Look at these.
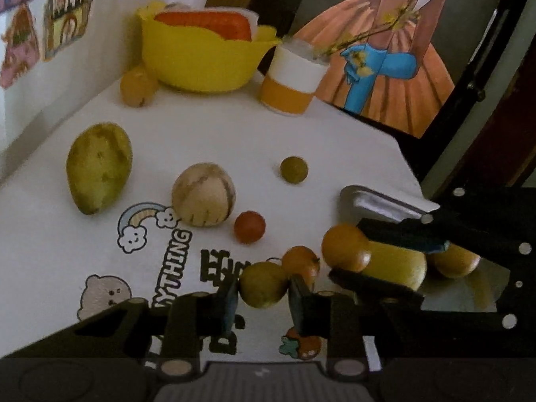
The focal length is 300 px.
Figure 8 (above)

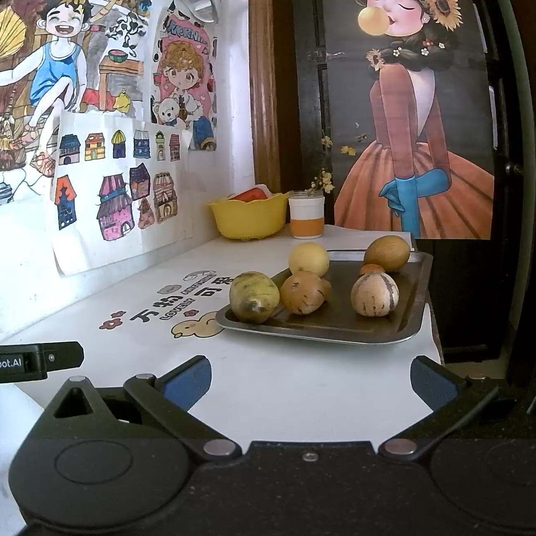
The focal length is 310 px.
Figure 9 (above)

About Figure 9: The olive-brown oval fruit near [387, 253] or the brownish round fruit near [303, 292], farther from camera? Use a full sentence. In terms of distance to the camera, between the olive-brown oval fruit near [387, 253] and the brownish round fruit near [303, 292] the larger belongs to the olive-brown oval fruit.
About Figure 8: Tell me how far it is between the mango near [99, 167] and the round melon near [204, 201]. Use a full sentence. The mango near [99, 167] and the round melon near [204, 201] sit about 7.7 cm from each other.
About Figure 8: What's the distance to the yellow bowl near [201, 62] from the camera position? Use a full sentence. In camera coordinates, the yellow bowl near [201, 62] has a depth of 31.9 cm.
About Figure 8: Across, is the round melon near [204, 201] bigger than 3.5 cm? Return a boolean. true
